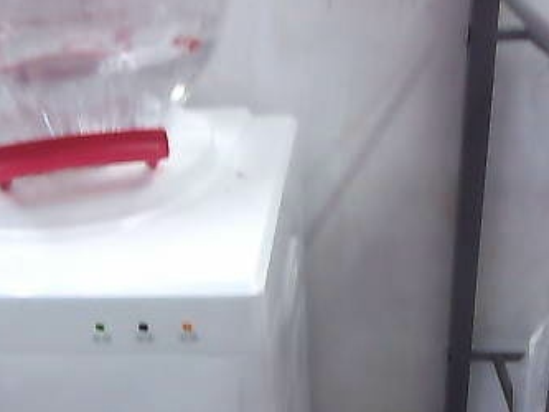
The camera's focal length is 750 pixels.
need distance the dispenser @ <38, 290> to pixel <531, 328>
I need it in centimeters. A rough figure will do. 50 cm
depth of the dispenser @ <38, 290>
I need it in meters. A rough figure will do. 0.40 m
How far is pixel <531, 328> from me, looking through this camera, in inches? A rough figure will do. 28 in
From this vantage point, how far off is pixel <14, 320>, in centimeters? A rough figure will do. 40 cm
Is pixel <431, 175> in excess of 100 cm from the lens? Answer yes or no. No
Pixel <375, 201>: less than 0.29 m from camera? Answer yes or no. No
